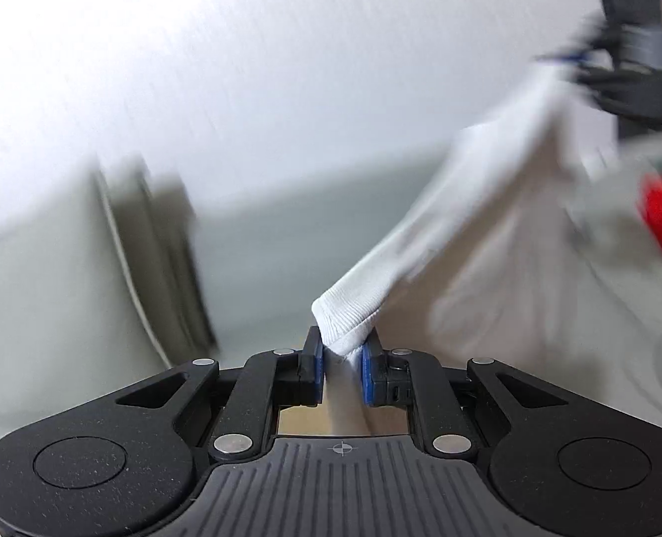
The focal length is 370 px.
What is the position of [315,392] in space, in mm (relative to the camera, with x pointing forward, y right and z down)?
(103, -5, 36)

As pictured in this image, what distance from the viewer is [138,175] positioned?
733 mm

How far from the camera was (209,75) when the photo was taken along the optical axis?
74.5 centimetres

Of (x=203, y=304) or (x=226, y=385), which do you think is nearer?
(x=226, y=385)

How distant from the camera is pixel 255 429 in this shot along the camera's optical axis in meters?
0.067

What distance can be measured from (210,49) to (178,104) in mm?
152

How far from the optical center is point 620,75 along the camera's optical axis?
169 millimetres

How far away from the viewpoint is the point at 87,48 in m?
0.660

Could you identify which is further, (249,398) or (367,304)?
(367,304)

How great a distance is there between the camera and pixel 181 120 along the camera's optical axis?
0.789m

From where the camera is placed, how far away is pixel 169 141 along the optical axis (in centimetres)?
80.9

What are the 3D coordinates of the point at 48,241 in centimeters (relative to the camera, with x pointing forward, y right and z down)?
(59.5, -58.1, -4.9)

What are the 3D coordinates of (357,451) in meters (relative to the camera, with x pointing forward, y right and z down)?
(0.062, 0.005, 0.033)

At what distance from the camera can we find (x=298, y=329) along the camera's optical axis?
30.00 inches

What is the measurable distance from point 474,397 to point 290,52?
84.7 cm

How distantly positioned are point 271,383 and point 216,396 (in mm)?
16

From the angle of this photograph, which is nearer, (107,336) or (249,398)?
(249,398)

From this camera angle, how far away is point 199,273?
847 millimetres

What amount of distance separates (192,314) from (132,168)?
1.227 feet

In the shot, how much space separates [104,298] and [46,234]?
19.6cm

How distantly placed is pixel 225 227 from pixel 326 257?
244mm

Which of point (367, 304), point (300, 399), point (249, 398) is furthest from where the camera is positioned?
point (367, 304)

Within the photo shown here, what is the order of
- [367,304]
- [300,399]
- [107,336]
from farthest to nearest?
[107,336]
[367,304]
[300,399]
